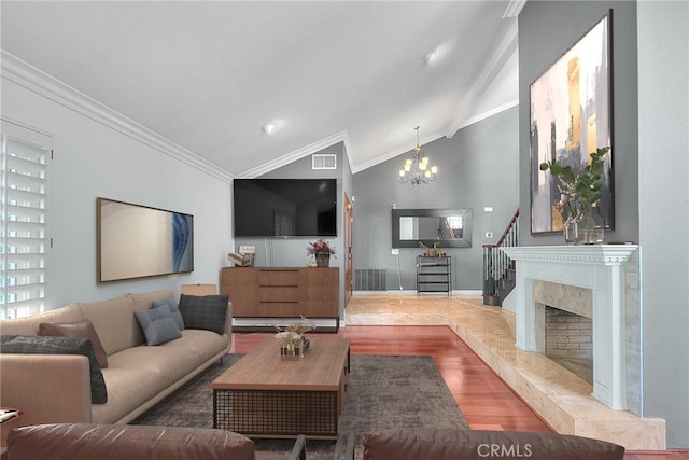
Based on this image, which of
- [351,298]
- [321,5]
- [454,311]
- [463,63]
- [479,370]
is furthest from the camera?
[351,298]

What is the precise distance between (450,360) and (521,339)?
0.86 meters

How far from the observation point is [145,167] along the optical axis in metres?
4.65

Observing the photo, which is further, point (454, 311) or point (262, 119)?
point (454, 311)

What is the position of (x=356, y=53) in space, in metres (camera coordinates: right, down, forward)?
(0.13, -1.79, 4.57)

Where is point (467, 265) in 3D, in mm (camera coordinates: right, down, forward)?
(2808, 809, 10258)

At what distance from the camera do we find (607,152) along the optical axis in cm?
323

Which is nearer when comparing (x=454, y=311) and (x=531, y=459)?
(x=531, y=459)

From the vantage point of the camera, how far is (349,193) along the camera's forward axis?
9391 millimetres

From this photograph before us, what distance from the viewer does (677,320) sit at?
2863 millimetres

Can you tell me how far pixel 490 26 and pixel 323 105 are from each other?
219 centimetres

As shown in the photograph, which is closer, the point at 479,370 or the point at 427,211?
the point at 479,370

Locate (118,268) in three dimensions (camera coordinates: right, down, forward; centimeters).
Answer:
(-208, 36, 414)

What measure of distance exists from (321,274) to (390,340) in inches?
56.5

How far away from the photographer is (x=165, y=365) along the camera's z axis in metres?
3.42

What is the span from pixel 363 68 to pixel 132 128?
248cm

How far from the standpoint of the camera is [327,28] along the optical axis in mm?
3959

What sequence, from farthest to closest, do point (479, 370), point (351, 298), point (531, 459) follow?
point (351, 298) > point (479, 370) > point (531, 459)

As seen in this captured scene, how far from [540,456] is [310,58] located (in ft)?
13.1

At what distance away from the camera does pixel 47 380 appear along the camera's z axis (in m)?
2.37

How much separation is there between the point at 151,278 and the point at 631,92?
4595mm

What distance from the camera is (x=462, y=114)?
871 centimetres

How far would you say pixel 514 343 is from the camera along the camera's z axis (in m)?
5.10
